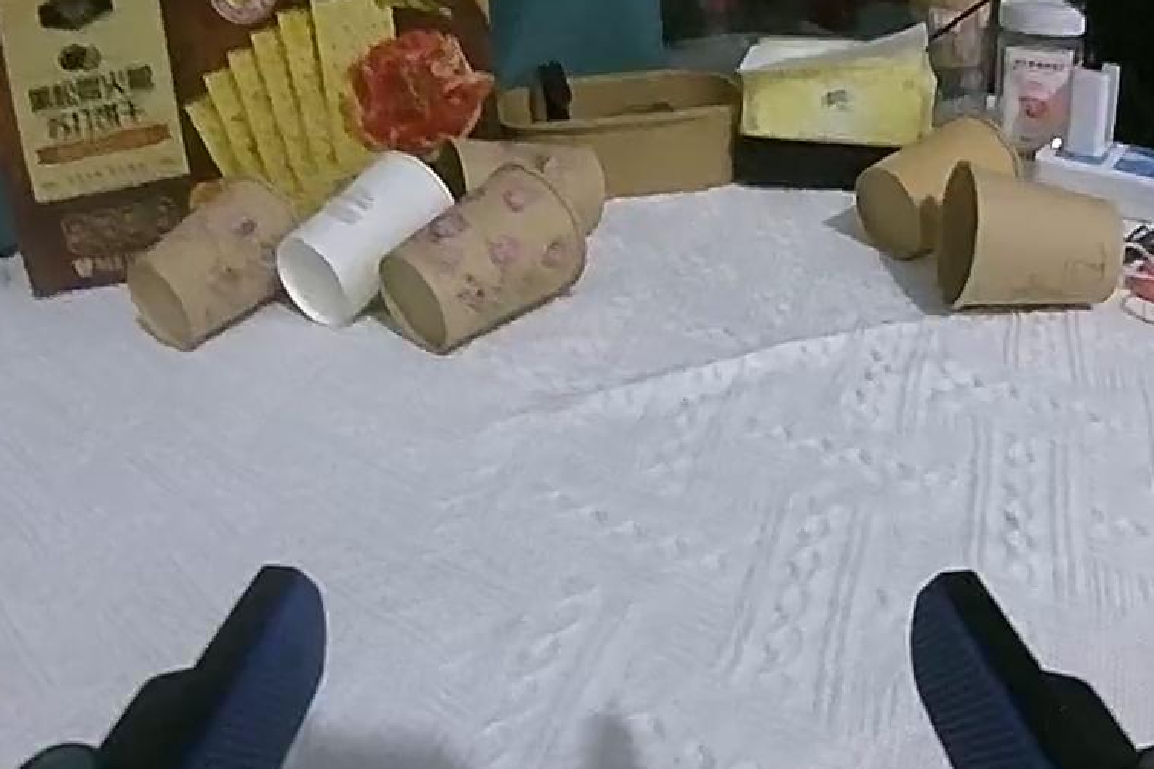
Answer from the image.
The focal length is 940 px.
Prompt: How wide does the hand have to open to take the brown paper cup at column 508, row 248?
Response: around 0.059 m

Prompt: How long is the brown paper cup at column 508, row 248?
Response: around 0.100 m

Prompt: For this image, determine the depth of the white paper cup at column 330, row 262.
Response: around 0.452 m

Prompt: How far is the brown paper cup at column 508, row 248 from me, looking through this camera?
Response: around 0.439 m

